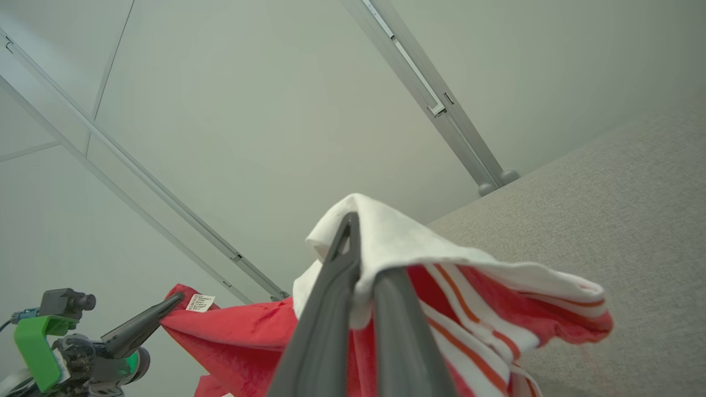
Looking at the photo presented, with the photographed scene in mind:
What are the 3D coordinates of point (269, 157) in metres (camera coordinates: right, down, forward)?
(-0.274, -0.134, 0.893)

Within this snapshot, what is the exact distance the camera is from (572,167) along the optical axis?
0.368 m

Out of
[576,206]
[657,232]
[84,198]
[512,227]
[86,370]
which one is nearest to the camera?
[657,232]

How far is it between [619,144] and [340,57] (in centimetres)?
58.4

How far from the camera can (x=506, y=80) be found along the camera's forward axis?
1.998 feet

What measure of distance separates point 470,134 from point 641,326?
0.572 meters

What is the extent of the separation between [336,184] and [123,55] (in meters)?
0.819

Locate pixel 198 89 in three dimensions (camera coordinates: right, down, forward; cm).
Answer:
(-48.4, -34.1, 84.2)

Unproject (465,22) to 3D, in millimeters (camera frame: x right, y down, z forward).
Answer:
(243, -381, 578)

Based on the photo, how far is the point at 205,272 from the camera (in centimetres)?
107.0

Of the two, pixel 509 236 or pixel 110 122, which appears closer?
pixel 509 236

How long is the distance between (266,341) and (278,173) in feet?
2.408

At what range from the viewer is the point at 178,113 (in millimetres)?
909

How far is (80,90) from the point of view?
97.1cm

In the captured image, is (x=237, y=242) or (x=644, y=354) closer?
(x=644, y=354)

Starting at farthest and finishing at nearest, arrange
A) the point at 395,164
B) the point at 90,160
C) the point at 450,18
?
1. the point at 90,160
2. the point at 395,164
3. the point at 450,18

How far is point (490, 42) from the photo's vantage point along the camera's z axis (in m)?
0.583

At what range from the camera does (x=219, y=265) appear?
3.710ft

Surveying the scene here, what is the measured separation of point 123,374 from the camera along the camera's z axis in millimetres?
273

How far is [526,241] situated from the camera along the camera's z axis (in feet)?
1.028

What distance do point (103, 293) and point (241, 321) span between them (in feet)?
2.879

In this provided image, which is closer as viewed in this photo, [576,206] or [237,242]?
[576,206]

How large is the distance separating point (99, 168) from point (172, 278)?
2.031ft
